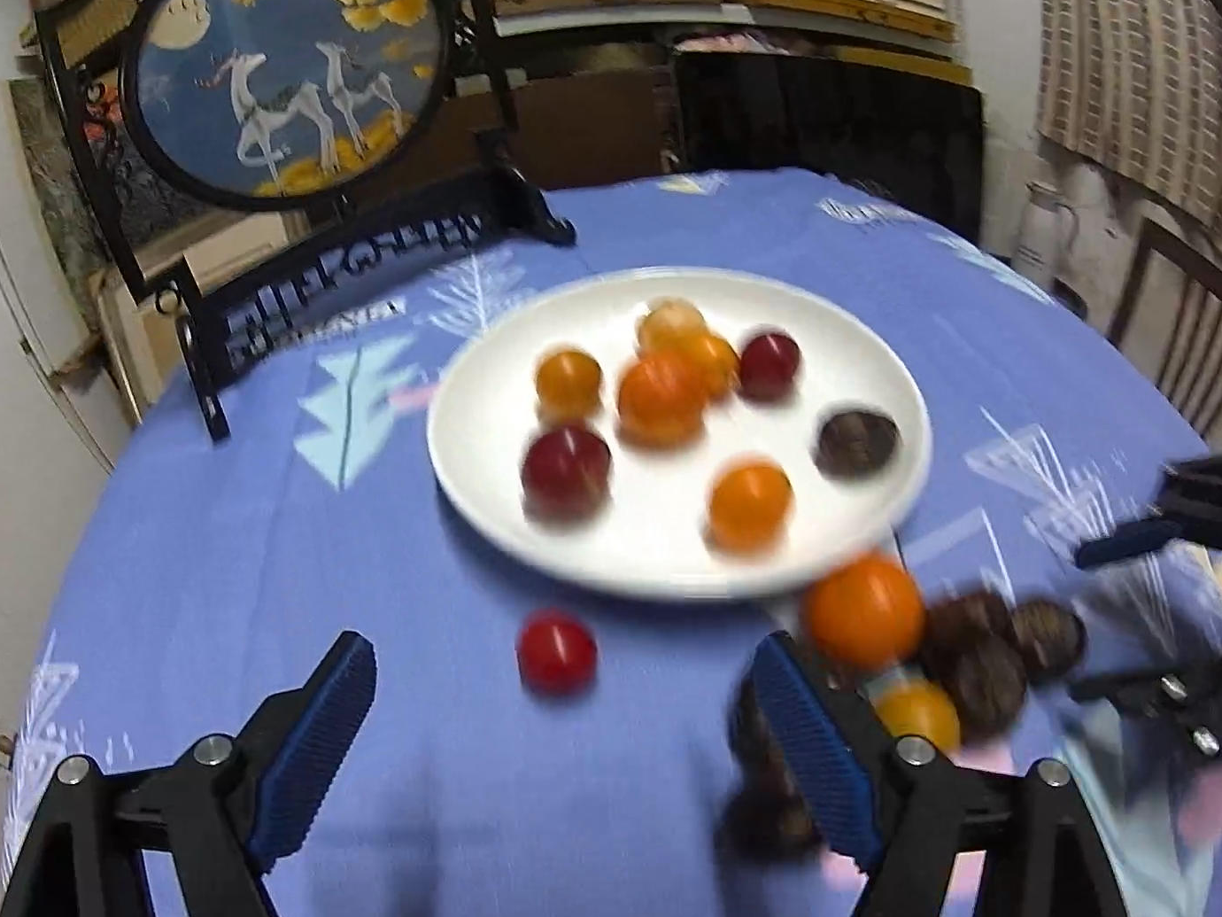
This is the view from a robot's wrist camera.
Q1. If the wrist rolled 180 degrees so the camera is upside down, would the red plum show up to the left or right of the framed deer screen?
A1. Left.

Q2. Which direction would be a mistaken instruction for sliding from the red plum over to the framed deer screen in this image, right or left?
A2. Right.

